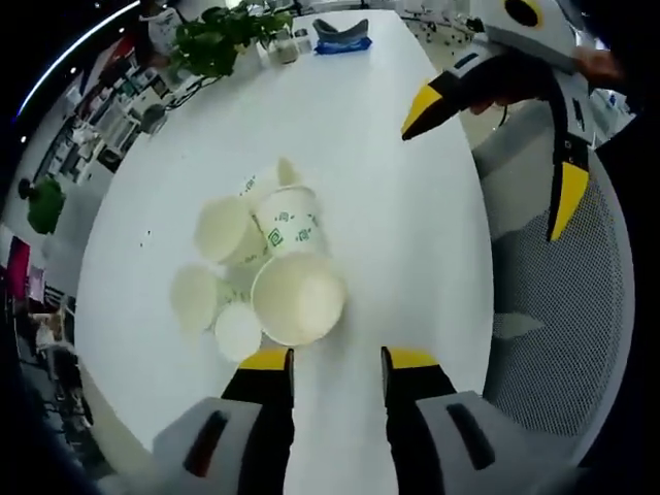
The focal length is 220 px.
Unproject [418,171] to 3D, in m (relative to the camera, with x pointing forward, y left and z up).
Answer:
(0.283, -0.118, 0.107)

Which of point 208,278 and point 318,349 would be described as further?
point 318,349

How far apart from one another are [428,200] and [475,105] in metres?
0.148

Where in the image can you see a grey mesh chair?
(557, 310)

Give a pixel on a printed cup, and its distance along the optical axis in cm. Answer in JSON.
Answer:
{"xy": [290, 220], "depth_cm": 21.5}

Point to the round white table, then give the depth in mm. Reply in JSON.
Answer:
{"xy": [391, 249], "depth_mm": 251}

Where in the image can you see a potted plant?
(222,32)

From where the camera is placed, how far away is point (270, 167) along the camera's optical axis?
237 millimetres

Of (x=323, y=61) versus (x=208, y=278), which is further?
(x=323, y=61)

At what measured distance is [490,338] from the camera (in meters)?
0.195

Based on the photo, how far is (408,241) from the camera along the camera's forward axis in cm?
25.1

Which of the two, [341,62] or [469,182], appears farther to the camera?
[341,62]

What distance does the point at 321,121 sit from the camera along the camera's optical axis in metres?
0.347

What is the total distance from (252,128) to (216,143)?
9.1 centimetres

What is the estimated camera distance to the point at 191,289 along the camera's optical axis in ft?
0.596

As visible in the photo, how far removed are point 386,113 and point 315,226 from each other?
26.7 centimetres

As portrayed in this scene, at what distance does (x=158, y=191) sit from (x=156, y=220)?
0.297ft

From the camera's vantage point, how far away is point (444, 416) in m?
0.046

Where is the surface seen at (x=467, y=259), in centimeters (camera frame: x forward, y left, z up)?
(23.2, -16.2, -1.5)

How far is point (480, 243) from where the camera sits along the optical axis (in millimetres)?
236

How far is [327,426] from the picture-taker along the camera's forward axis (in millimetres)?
189
